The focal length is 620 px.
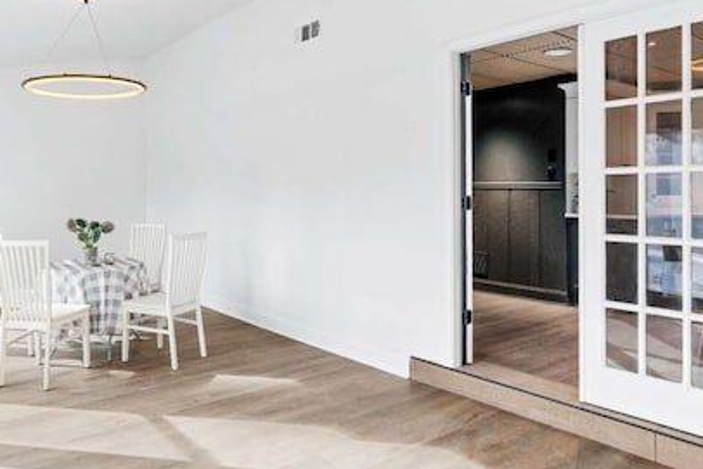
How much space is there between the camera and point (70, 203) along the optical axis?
7.57 metres

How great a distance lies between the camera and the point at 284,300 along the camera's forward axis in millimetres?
5599

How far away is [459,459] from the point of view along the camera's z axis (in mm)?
3121

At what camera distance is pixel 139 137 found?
8043mm

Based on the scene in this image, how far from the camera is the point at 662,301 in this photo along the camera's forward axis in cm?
328

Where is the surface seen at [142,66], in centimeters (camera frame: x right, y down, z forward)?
(-281, -226, 801)

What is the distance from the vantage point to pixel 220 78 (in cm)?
635

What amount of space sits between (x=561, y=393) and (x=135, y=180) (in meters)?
6.16

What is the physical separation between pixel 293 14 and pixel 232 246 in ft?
7.87

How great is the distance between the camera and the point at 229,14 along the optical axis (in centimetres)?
611

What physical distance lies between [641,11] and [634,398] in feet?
6.45

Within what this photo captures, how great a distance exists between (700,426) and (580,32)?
6.79 feet

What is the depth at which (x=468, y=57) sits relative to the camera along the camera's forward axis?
418 cm

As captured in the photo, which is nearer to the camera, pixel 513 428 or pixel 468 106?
pixel 513 428

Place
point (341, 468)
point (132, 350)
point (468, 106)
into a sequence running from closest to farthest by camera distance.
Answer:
point (341, 468)
point (468, 106)
point (132, 350)

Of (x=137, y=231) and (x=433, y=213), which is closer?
(x=433, y=213)

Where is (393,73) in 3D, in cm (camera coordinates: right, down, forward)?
(29, -114, 442)

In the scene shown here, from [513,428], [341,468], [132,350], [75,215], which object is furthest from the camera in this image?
[75,215]

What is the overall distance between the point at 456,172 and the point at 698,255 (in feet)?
4.77

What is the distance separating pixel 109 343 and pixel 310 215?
1.92 meters

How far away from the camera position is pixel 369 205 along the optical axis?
467 centimetres

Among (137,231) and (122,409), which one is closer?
(122,409)

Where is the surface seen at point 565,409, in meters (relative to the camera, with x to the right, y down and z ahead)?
(1.14, 0.94, 3.54)
